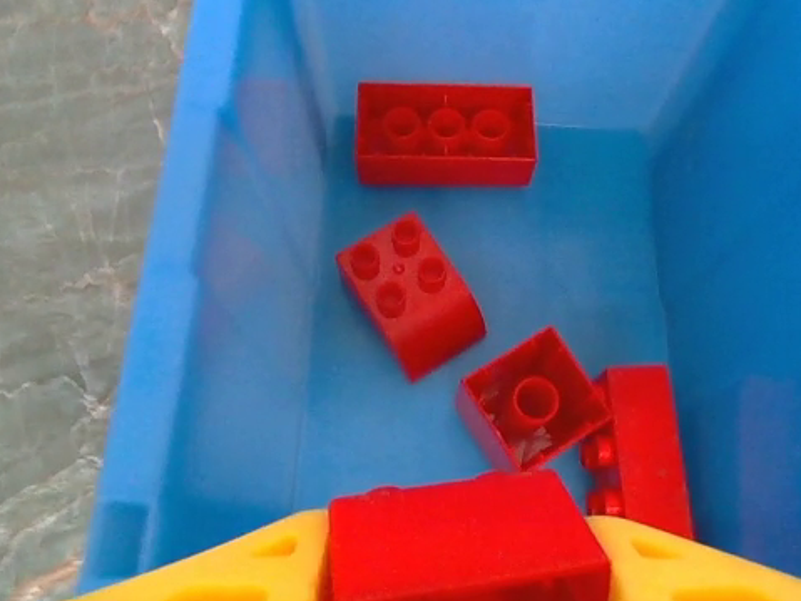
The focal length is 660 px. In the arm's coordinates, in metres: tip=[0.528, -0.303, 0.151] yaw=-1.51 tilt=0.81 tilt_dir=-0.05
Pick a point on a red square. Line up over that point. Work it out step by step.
Red square: at (529, 404)
Going straight down, the gripper lands at: (465, 549)
Error right in the picture ~ 0.029 m
Error up in the picture ~ 0.040 m
Picture right, in the arm's axes = (cos(yaw), sin(yaw)) = (cos(-1.51), sin(-1.51)) = (0.061, -0.998)
Picture up, in the arm's axes = (-sin(yaw), cos(yaw)) = (0.998, 0.061)
Move = error right * picture right + error up * picture up = 0.029 * (0.061, -0.998) + 0.040 * (0.998, 0.061) = (0.042, -0.027) m
New position = tip + move = (0.528, -0.303) + (0.042, -0.027) = (0.570, -0.330) m
Length of the move = sqrt(0.042**2 + (-0.027)**2) = 0.050 m
Lined up to begin with (within 0.02 m)? 0.050 >= 0.02, so no
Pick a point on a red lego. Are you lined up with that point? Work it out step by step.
Red lego: at (422, 133)
Going straight down, the gripper lands at: (465, 549)
Error right in the picture ~ -0.005 m
Error up in the picture ~ 0.140 m
Picture right, in the arm's axes = (cos(yaw), sin(yaw)) = (cos(-1.51), sin(-1.51)) = (0.061, -0.998)
Picture up, in the arm's axes = (-sin(yaw), cos(yaw)) = (0.998, 0.061)
Move = error right * picture right + error up * picture up = -0.005 * (0.061, -0.998) + 0.140 * (0.998, 0.061) = (0.139, 0.014) m
New position = tip + move = (0.528, -0.303) + (0.139, 0.014) = (0.667, -0.289) m
Length of the move = sqrt(0.139**2 + 0.014**2) = 0.140 m
Lined up (within 0.02 m)? 0.140 >= 0.02, so no
